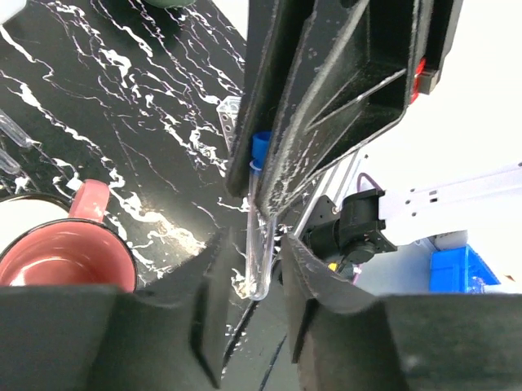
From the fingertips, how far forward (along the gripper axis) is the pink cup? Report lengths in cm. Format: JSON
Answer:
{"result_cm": 4.9}
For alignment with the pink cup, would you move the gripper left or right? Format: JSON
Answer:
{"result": "left"}
